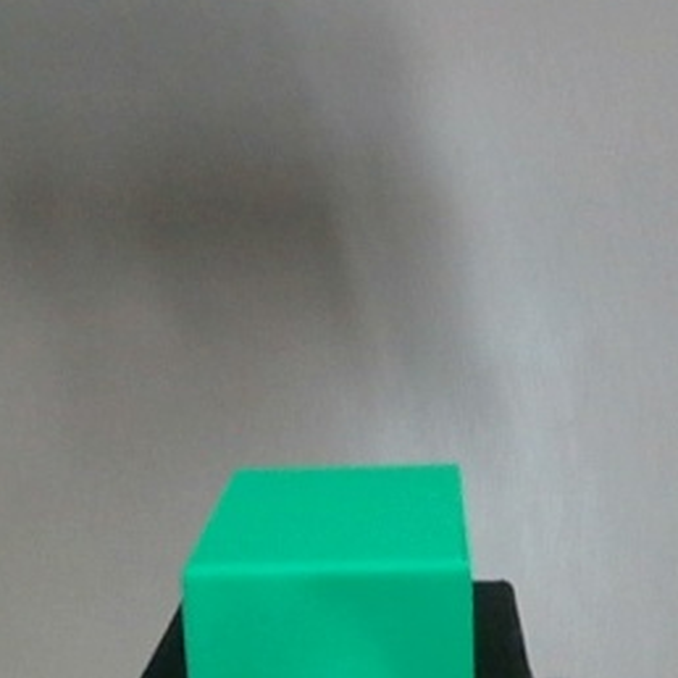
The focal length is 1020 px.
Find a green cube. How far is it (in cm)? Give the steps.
Location: (324, 582)
Opposite edges: (188, 652), (471, 644)
Apparent size = √((471 - 188)² + (652 - 644)²) = 283 px
Actual size ≈ 3.5 cm
Depth = focal length × actual size / apparent size = 1020 × 3.5 / 283 = 12.6 cm
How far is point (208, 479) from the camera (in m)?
0.292
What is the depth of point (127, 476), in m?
0.291
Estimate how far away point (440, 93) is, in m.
0.292
